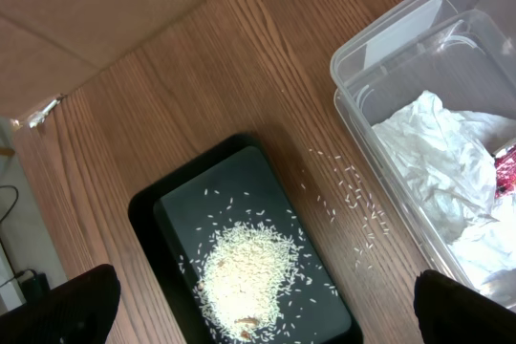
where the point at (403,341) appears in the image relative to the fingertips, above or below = below
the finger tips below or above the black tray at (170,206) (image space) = below
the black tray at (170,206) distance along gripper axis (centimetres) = 27.7
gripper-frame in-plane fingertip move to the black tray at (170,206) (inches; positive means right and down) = (-5.1, 5.8)
